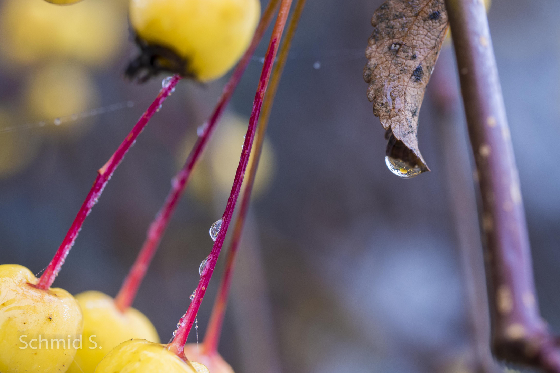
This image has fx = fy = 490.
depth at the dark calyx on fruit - 0.052 metres
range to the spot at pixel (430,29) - 0.040 metres
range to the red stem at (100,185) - 0.044 metres
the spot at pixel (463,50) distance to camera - 0.032 metres
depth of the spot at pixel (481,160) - 0.031 metres
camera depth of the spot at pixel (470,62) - 0.032 metres
